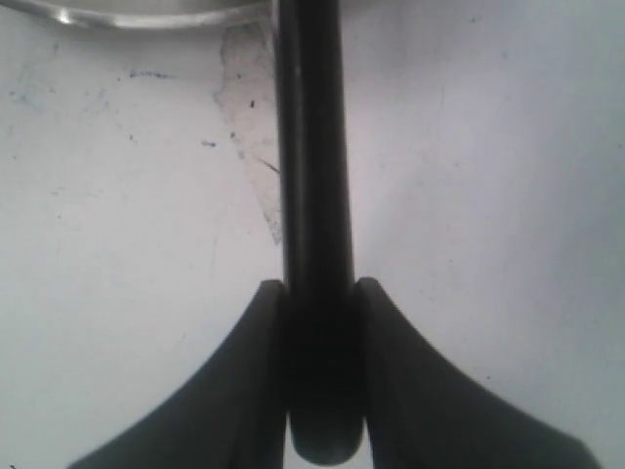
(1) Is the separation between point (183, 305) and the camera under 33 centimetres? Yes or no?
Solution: Yes
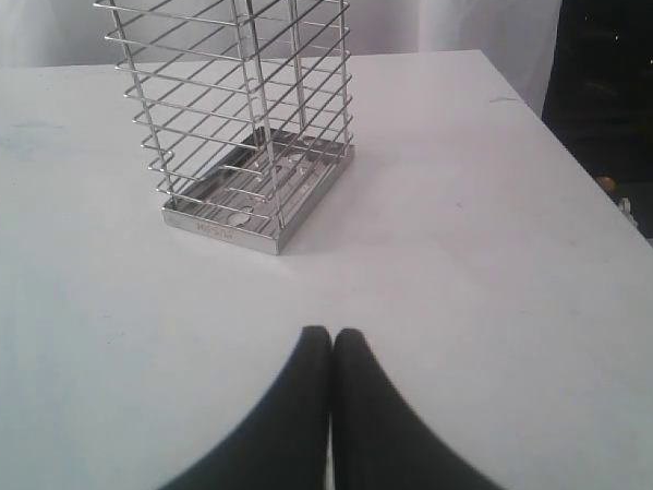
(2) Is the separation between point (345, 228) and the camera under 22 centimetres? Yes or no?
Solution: No
